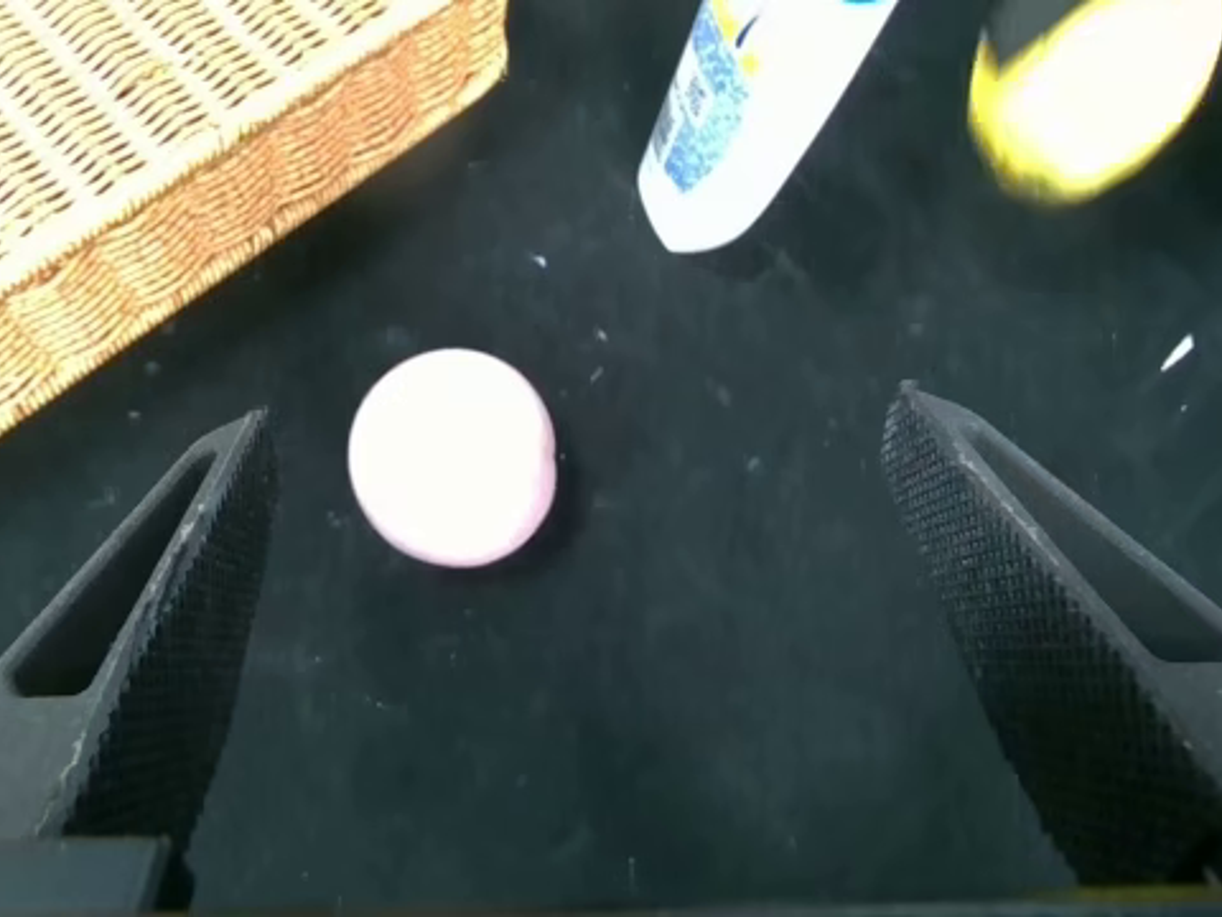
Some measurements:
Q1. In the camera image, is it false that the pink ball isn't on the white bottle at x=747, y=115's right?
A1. No

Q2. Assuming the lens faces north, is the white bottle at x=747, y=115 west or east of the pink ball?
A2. East

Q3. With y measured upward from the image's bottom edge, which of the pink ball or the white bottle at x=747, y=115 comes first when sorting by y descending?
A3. The white bottle

